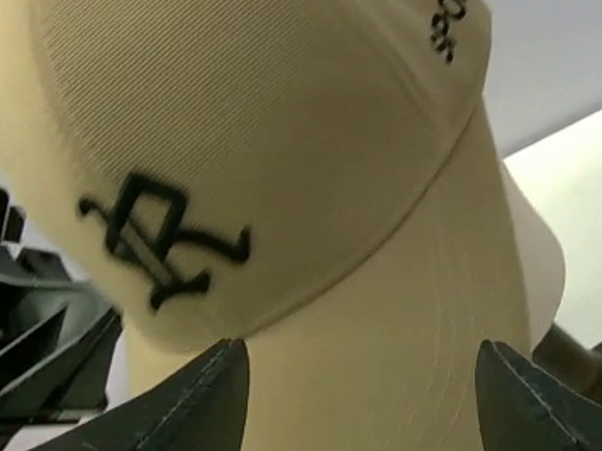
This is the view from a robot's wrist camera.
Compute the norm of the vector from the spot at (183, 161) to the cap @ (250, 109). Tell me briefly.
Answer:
The distance of the spot at (183, 161) from the cap @ (250, 109) is about 0.023 metres.
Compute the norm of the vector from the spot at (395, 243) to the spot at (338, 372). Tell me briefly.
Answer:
The distance of the spot at (395, 243) from the spot at (338, 372) is about 0.042 metres.
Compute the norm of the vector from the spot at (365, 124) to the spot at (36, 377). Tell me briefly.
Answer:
The distance of the spot at (365, 124) from the spot at (36, 377) is about 0.203 metres.
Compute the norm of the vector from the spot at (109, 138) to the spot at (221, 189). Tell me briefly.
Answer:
The distance of the spot at (109, 138) from the spot at (221, 189) is about 0.033 metres.
